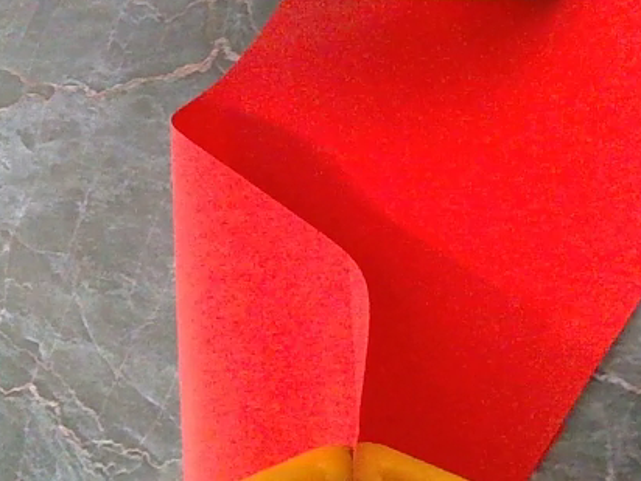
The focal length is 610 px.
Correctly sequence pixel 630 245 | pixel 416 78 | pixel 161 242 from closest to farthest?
pixel 630 245
pixel 416 78
pixel 161 242

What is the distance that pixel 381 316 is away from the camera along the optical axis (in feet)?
0.343

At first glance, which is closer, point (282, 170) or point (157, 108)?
point (282, 170)

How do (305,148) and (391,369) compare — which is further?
(305,148)

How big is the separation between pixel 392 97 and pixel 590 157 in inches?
1.51

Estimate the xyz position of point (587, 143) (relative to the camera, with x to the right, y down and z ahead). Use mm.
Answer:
(44, -16, 97)

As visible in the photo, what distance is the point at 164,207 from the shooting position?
140 mm

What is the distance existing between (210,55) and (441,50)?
0.196ft

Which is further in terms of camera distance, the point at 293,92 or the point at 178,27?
the point at 178,27

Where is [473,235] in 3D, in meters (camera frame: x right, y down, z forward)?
(0.026, -0.001, 0.101)

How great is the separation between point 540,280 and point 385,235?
0.028m

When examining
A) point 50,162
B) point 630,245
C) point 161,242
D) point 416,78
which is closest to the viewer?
point 630,245

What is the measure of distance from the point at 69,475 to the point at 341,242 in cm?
7.9

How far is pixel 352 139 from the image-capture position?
0.117 meters

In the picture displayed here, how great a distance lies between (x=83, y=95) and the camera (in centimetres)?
16.4

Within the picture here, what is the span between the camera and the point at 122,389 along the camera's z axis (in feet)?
0.433

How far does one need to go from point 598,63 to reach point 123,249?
10.6 centimetres

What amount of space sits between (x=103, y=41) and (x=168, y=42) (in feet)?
0.078

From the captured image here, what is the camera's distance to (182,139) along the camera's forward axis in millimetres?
136

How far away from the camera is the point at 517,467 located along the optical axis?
91 mm

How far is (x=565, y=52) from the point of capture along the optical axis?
0.332 feet

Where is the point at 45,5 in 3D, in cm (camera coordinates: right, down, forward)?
(-8.0, -6.9, 18.2)

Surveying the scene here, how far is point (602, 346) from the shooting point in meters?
0.090
